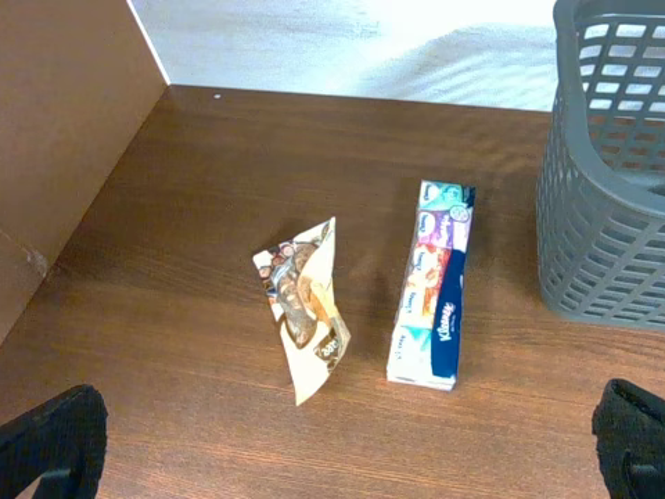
Suppose I flip the picture like a mirror. Where does the crumpled snack packet at 304,300 land relative to the tissue pack: right or left? Answer: right
From the camera's view, does putting your hand on the right side of the crumpled snack packet at 304,300 and pushing move the crumpled snack packet at 304,300 toward the tissue pack? Answer: no
